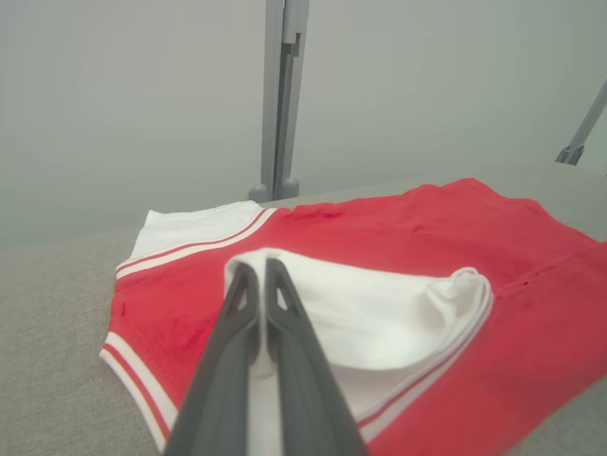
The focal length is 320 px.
does the grey post @ (281,93) exceed 120 cm in distance from the camera
=> no
Camera-wise, the spot at pixel (43,437) or the spot at pixel (372,24), which is closer?
=> the spot at pixel (43,437)
Where along the depth axis is the spot at pixel (125,201), counting from the camera? [centimetres] Roughly is fine.
=> 53 cm
Is it the spot at pixel (0,27) or the spot at pixel (12,352) that's farther from the camera?
=> the spot at pixel (0,27)
